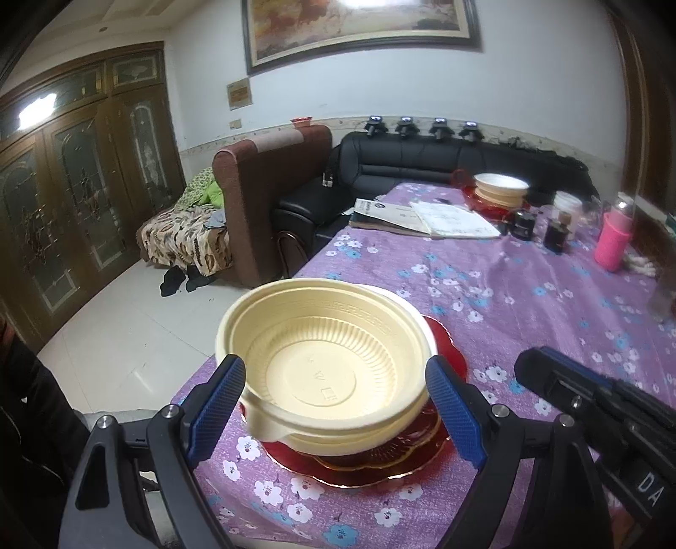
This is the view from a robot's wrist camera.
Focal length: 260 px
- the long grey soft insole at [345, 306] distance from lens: No long grey soft insole in view.
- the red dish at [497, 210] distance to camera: 50.8 cm.
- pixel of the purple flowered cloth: [507, 304]
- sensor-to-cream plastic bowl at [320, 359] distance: 20.5 cm.
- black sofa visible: Yep.
